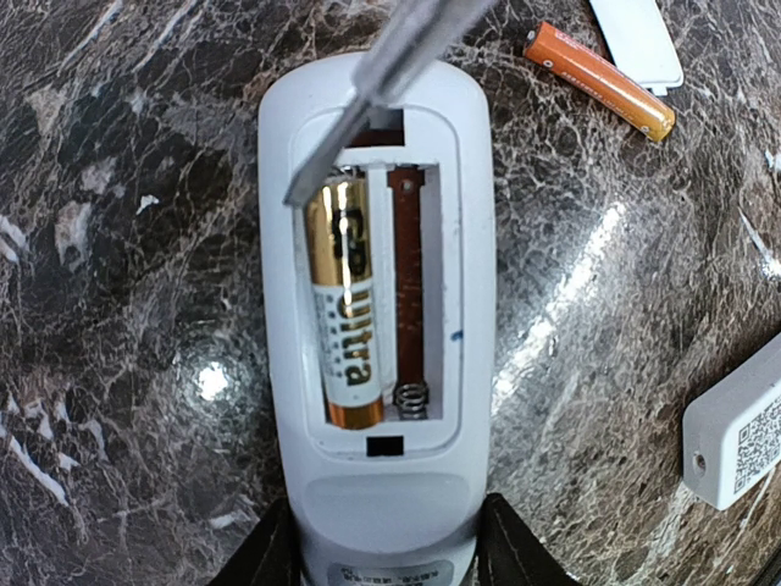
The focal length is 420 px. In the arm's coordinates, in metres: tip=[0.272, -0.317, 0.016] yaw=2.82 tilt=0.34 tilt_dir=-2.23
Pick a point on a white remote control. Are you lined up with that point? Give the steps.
White remote control: pixel (378, 487)
Where the gripper would land: (390, 516)
Offset right in the picture ≈ -0.003 m
Offset up in the picture ≈ 0.019 m
Picture right, in the arm's axes = (cos(yaw), sin(yaw)) = (cos(2.82), sin(2.82)) = (-0.949, 0.316)
Picture up, in the arm's axes = (-sin(yaw), cos(yaw)) = (-0.316, -0.949)
Move = offset right * picture right + offset up * picture up = -0.003 * (-0.949, 0.316) + 0.019 * (-0.316, -0.949) = (-0.003, -0.019) m
New position = tip + move = (0.272, -0.317) + (-0.003, -0.019) = (0.269, -0.336) m
Length of the move = sqrt((-0.003)^2 + (-0.019)^2) = 0.019 m
Lined up (within 0.02 m)? 0.019 < 0.02, so yes
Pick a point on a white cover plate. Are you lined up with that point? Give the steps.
White cover plate: pixel (637, 43)
Where the gripper would land: (390, 516)
Offset right in the picture ≈ 0.071 m
Offset up in the picture ≈ 0.123 m
Picture right, in the arm's axes = (cos(yaw), sin(yaw)) = (cos(2.82), sin(2.82)) = (-0.949, 0.316)
Picture up, in the arm's axes = (-sin(yaw), cos(yaw)) = (-0.316, -0.949)
Move = offset right * picture right + offset up * picture up = 0.071 * (-0.949, 0.316) + 0.123 * (-0.316, -0.949) = (-0.106, -0.094) m
New position = tip + move = (0.272, -0.317) + (-0.106, -0.094) = (0.166, -0.411) m
Length of the move = sqrt((-0.106)^2 + (-0.094)^2) = 0.142 m
Lined up (within 0.02 m)? 0.142 >= 0.02, so no
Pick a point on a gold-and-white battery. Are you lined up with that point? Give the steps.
Gold-and-white battery: pixel (344, 319)
Where the gripper would land: (390, 516)
Offset right in the picture ≈ -0.009 m
Offset up in the picture ≈ 0.053 m
Picture right, in the arm's axes = (cos(yaw), sin(yaw)) = (cos(2.82), sin(2.82)) = (-0.949, 0.316)
Picture up, in the arm's axes = (-sin(yaw), cos(yaw)) = (-0.316, -0.949)
Move = offset right * picture right + offset up * picture up = -0.009 * (-0.949, 0.316) + 0.053 * (-0.316, -0.949) = (-0.008, -0.053) m
New position = tip + move = (0.272, -0.317) + (-0.008, -0.053) = (0.264, -0.370) m
Length of the move = sqrt((-0.008)^2 + (-0.053)^2) = 0.054 m
Lined up (within 0.02 m)? 0.054 >= 0.02, so no
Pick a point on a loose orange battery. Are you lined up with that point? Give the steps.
Loose orange battery: pixel (597, 81)
Where the gripper would land: (390, 516)
Offset right in the picture ≈ 0.052 m
Offset up in the picture ≈ 0.105 m
Picture right, in the arm's axes = (cos(yaw), sin(yaw)) = (cos(2.82), sin(2.82)) = (-0.949, 0.316)
Picture up, in the arm's axes = (-sin(yaw), cos(yaw)) = (-0.316, -0.949)
Move = offset right * picture right + offset up * picture up = 0.052 * (-0.949, 0.316) + 0.105 * (-0.316, -0.949) = (-0.083, -0.083) m
New position = tip + move = (0.272, -0.317) + (-0.083, -0.083) = (0.189, -0.400) m
Length of the move = sqrt((-0.083)^2 + (-0.083)^2) = 0.117 m
Lined up (within 0.02 m)? 0.117 >= 0.02, so no
